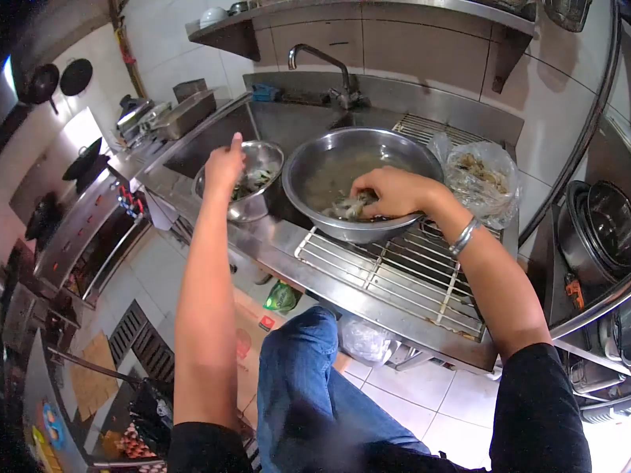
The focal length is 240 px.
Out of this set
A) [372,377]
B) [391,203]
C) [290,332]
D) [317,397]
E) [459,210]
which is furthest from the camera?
[372,377]

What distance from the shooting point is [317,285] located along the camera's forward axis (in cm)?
39.2

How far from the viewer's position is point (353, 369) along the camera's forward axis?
99.2 centimetres

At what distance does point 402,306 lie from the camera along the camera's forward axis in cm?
35.2

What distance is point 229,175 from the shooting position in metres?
0.367

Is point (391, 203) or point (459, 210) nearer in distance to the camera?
point (459, 210)

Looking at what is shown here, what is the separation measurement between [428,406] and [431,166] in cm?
101.3

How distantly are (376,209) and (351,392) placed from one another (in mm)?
416

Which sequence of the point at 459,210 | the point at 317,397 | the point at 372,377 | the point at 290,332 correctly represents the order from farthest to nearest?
the point at 372,377 → the point at 290,332 → the point at 317,397 → the point at 459,210

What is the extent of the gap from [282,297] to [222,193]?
32.69 inches

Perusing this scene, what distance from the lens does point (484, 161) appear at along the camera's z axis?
0.396 metres

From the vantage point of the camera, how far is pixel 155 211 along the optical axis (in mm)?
865

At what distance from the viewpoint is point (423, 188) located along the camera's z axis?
297mm

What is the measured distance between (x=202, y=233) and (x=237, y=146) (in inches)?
6.72

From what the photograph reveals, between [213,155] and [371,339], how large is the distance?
0.425 metres

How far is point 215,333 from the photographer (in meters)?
0.269

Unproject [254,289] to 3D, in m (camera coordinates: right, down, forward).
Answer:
(-0.349, 0.299, 1.330)

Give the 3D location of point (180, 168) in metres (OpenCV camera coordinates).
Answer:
(-0.468, -0.233, 0.720)

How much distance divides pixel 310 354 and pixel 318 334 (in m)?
0.078

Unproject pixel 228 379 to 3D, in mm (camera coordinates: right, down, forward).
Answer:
(-113, 179, 253)

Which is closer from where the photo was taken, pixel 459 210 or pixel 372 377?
pixel 459 210

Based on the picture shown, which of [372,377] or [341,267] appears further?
[372,377]

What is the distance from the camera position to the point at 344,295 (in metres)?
0.375
